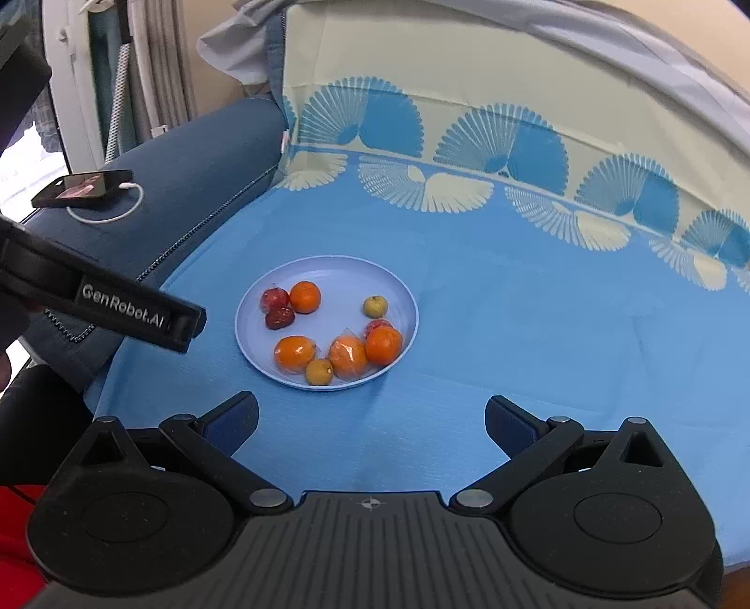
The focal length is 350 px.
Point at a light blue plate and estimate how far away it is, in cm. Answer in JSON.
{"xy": [345, 280], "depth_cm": 43.6}
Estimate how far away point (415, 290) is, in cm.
44.3
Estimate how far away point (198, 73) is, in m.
0.825
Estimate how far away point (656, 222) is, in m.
0.567
